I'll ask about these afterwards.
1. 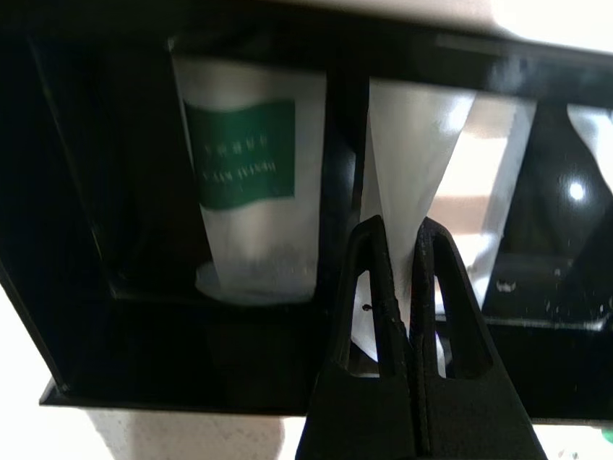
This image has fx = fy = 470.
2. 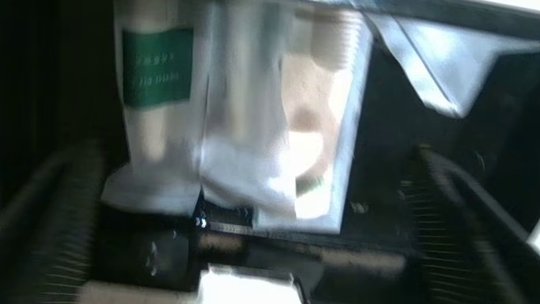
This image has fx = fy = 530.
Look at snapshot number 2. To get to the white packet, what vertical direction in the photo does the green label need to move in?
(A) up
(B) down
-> A
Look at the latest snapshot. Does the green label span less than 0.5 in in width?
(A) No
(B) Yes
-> A
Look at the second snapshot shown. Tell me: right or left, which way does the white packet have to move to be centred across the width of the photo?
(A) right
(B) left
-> A
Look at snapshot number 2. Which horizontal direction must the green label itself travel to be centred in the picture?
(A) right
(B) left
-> A
